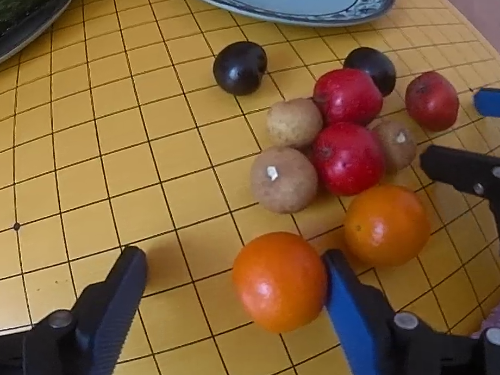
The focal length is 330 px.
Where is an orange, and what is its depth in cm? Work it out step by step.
Position in the image: (278, 273)
Endpoints: (241, 300), (321, 260)
Apparent size = √((321 − 241)² + (300 − 260)²) = 89 px
Actual size ≈ 2.8 cm
Depth = focal length × actual size ÷ apparent size = 330 × 2.8 ÷ 89 = 10.4 cm
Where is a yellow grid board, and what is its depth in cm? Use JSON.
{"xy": [103, 141], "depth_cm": 15.0}
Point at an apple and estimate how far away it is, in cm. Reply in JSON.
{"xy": [429, 99], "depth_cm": 14.3}
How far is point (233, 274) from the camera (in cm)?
10.7
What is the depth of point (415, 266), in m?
0.13
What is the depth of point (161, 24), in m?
0.19
